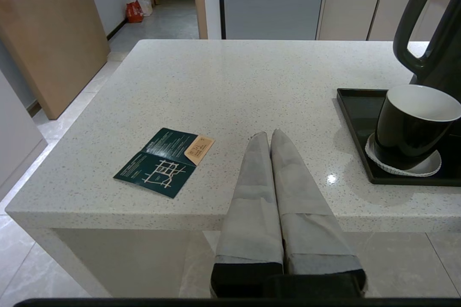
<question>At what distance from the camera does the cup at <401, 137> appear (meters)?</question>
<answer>The depth is 0.356 meters.</answer>
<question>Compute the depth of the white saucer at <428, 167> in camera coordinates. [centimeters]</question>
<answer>It's 38.4 centimeters away.</answer>
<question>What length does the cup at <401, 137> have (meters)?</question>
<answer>I'd guess 0.121 meters.</answer>
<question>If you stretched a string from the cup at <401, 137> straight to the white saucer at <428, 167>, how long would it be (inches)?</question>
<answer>2.9 inches or so.</answer>
